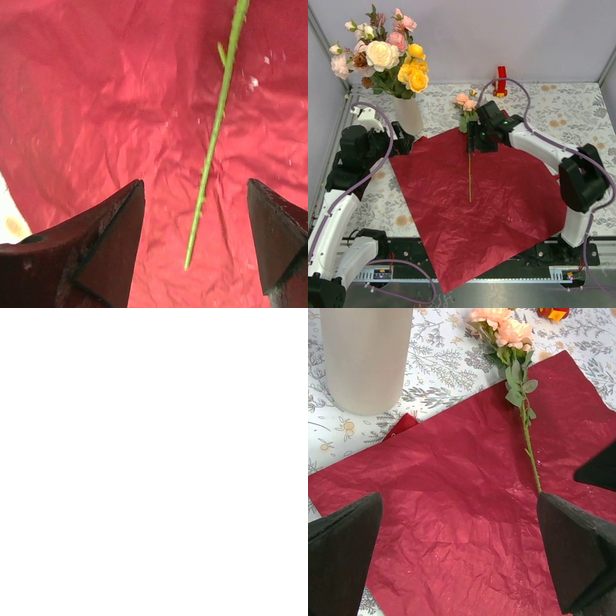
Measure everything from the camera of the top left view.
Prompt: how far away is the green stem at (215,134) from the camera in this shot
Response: approximately 22.6 cm

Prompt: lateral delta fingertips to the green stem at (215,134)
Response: 1.5 cm right

